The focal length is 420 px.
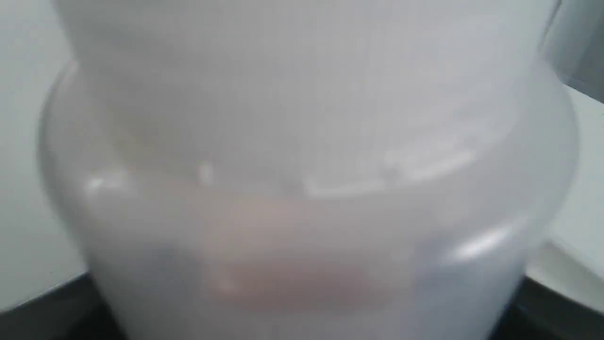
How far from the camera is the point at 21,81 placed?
0.932 feet

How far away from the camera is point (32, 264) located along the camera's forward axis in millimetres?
190

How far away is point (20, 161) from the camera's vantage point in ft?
0.764

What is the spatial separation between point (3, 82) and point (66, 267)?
164mm

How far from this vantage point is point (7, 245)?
19.6cm

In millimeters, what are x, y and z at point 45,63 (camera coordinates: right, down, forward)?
(-182, -68, 301)

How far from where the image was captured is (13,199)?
0.214 meters

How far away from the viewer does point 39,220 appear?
0.679 feet

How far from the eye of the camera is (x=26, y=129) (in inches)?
9.93

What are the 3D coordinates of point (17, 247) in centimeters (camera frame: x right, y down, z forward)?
(-13.1, 4.1, 19.5)

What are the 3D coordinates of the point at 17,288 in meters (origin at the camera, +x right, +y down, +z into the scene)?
(-0.122, 0.055, 0.181)

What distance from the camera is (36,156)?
24.2cm

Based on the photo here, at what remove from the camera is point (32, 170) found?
0.754 ft
